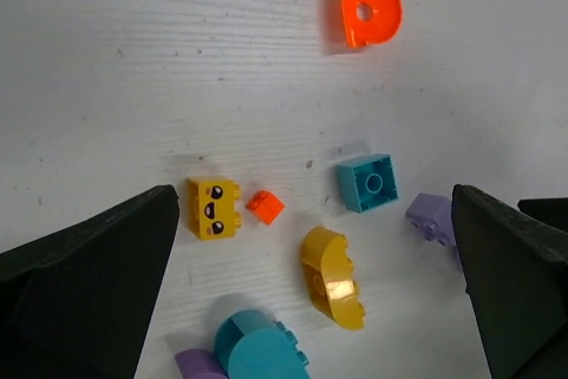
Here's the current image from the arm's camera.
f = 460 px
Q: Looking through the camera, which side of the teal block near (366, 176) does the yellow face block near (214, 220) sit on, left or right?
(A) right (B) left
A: (B) left
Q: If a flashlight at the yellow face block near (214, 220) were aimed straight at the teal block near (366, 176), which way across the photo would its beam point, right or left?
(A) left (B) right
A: (B) right
